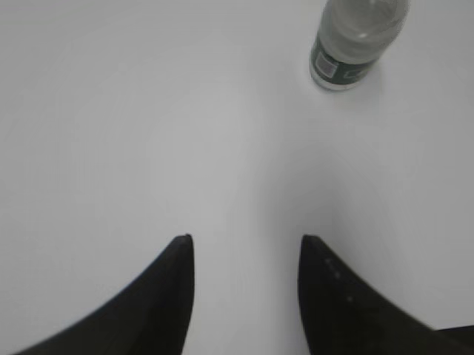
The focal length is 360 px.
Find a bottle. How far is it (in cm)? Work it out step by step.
Position in the image: (358, 29)
Opposite edges: (319, 29), (384, 49)
Apparent size = √((384 - 319)² + (49 - 29)²) = 68 px
Actual size ≈ 5.1 cm
Distance = focal length × actual size / apparent size = 360 × 5.1 / 68 = 27.0 cm
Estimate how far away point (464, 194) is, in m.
0.346
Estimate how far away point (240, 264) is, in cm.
35.6
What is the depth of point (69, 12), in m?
0.403
